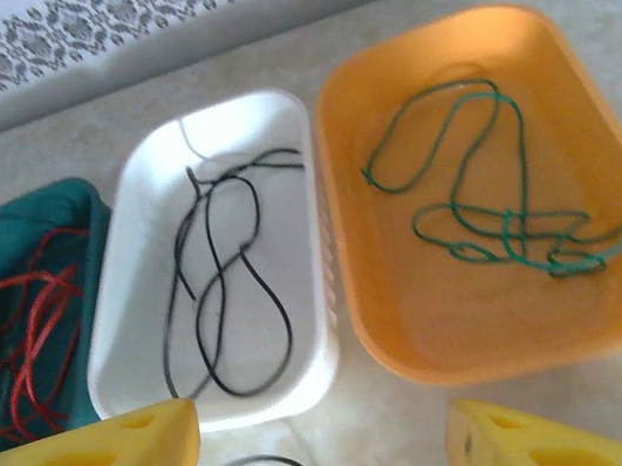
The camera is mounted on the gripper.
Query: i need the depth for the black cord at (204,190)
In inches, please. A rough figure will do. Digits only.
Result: 16
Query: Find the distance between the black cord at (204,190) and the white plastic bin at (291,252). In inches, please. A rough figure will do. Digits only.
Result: 4
